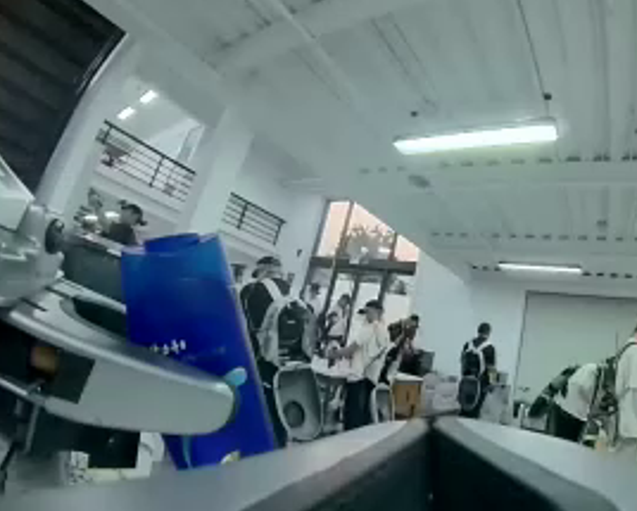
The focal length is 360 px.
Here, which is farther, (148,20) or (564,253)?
(564,253)

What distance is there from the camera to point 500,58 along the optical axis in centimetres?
186.4

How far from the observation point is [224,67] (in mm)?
2690

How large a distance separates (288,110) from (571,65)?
242.0 centimetres

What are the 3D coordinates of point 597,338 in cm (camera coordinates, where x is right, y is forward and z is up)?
(424.0, 441.4, -139.4)

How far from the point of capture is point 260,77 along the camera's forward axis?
2.94 metres

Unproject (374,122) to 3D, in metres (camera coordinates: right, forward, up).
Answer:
(0.460, 3.072, 1.189)

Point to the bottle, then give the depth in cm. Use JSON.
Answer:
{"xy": [193, 341], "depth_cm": 212.9}

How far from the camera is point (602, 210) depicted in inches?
120.43

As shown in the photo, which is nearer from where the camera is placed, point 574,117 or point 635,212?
point 574,117

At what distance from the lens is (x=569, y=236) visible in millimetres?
3952

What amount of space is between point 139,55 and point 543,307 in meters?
6.38

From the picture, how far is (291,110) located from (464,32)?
1.85 metres

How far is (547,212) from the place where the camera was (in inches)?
139.99

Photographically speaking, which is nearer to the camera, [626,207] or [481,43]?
[481,43]

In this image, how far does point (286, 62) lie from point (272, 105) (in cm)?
53.5

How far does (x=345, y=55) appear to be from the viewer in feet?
7.80

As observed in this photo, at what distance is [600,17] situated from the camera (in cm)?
127.5
